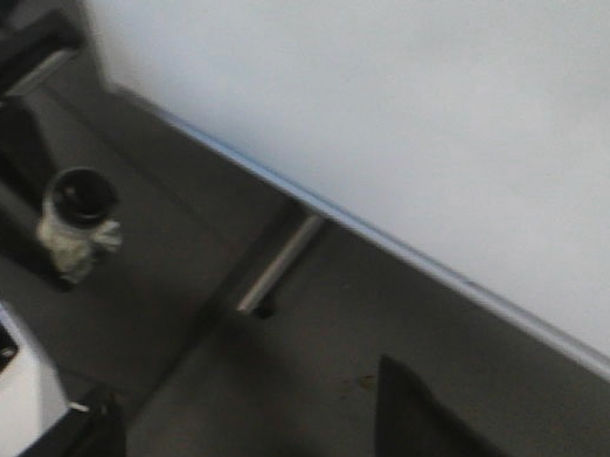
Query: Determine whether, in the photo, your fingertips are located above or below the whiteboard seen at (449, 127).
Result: below
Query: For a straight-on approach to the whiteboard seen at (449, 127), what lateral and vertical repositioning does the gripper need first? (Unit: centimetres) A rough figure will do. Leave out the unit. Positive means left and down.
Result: -13, -2
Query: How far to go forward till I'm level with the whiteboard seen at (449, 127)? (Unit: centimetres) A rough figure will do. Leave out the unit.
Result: 29
